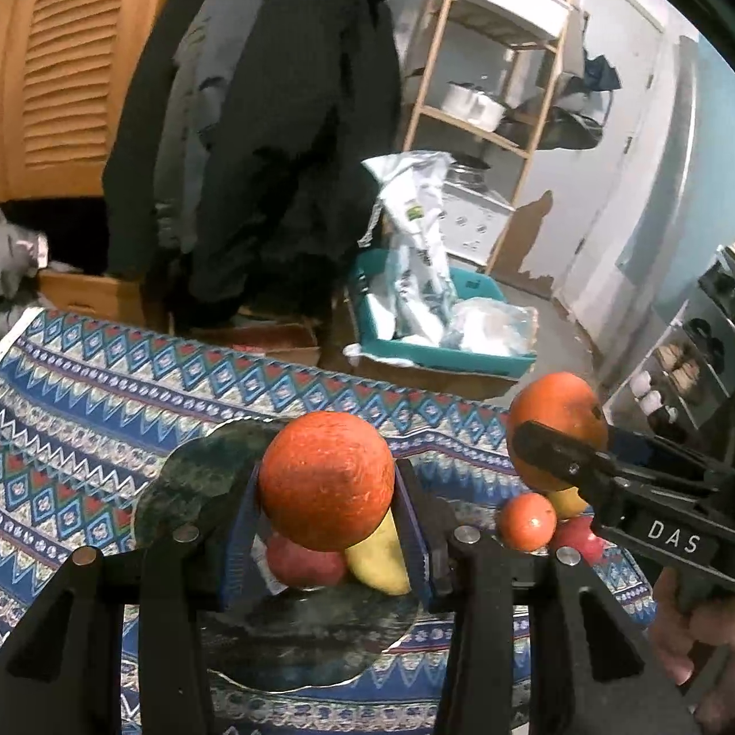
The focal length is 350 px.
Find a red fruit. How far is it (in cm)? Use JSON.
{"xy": [327, 466], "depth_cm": 9.7}
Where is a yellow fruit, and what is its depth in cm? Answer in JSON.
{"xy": [375, 559], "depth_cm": 22.8}
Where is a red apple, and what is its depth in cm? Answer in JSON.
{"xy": [302, 567], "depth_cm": 23.1}
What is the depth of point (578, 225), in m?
1.378
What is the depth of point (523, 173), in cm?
61.7
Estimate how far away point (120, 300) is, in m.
0.706
